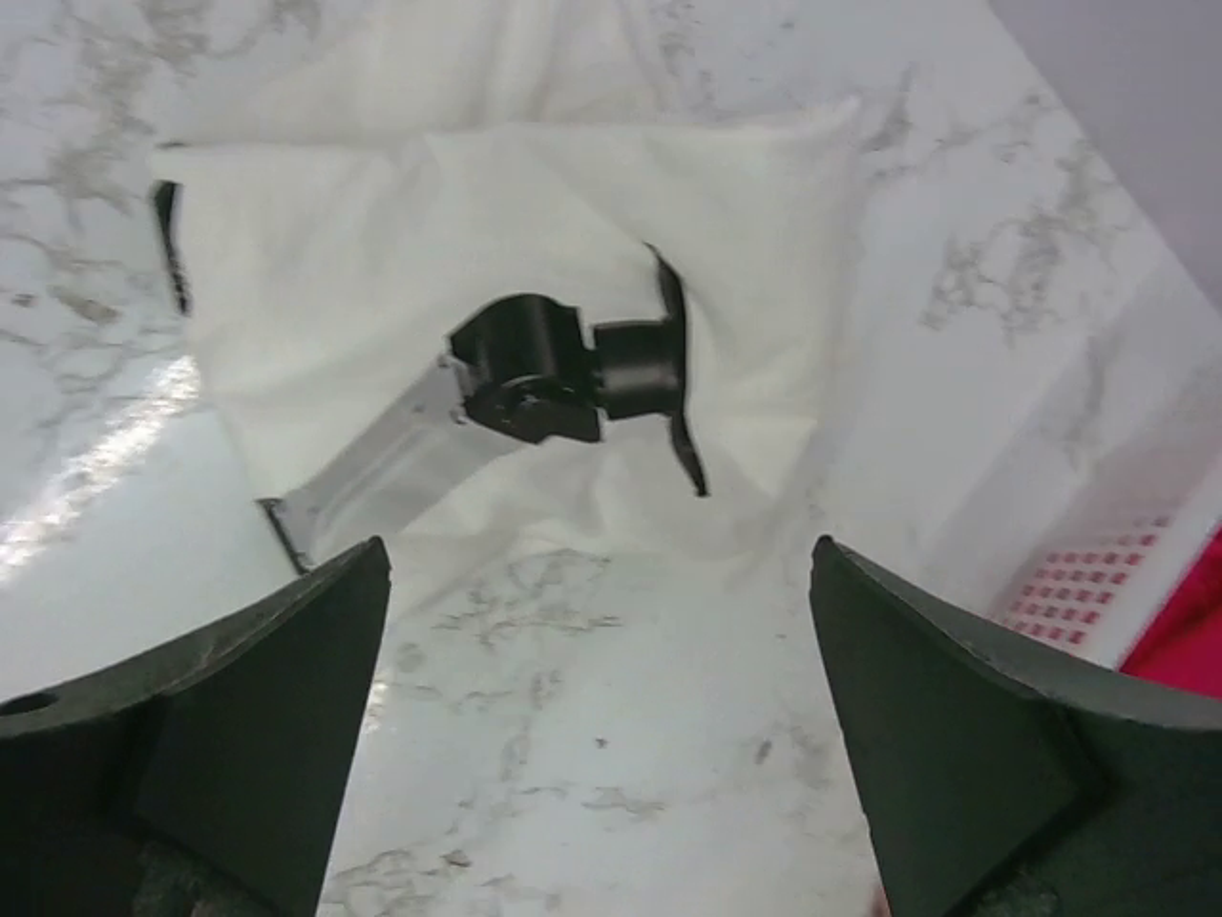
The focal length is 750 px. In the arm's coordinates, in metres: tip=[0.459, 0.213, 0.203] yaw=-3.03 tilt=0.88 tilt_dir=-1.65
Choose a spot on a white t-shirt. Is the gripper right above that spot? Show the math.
White t-shirt: at (537, 213)
Where the gripper would land: (518, 511)
Gap right in the image ~ 0.011 m
Gap up in the image ~ 0.124 m
Image right, in the arm's axes = (cos(yaw), sin(yaw)) = (cos(-3.03), sin(-3.03)) = (-0.994, -0.111)
Image up, in the arm's axes = (-sin(yaw), cos(yaw)) = (0.111, -0.994)
Move = gap right * image right + gap up * image up = 0.011 * (-0.994, -0.111) + 0.124 * (0.111, -0.994) = (0.003, -0.124) m
Goal = tip + move = (0.459, 0.213) + (0.003, -0.124) = (0.462, 0.089) m
Distance to move = sqrt(0.003**2 + (-0.124)**2) = 0.124 m
Lined up (within 0.02 m)? 0.124 >= 0.02, so no
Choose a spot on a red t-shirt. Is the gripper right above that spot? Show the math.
Red t-shirt: at (1194, 640)
Where the gripper would land: (518, 511)
Gap right in the image ~ 0.326 m
Gap up in the image ~ -0.072 m
Image right, in the arm's axes = (cos(yaw), sin(yaw)) = (cos(-3.03), sin(-3.03)) = (-0.994, -0.111)
Image up, in the arm's axes = (-sin(yaw), cos(yaw)) = (0.111, -0.994)
Move = gap right * image right + gap up * image up = 0.326 * (-0.994, -0.111) + (-0.072) * (0.111, -0.994) = (-0.332, 0.035) m
Goal = tip + move = (0.459, 0.213) + (-0.332, 0.035) = (0.127, 0.248) m
Distance to move = sqrt((-0.332)**2 + 0.035**2) = 0.334 m
Lined up (within 0.02 m)? 0.334 >= 0.02, so no
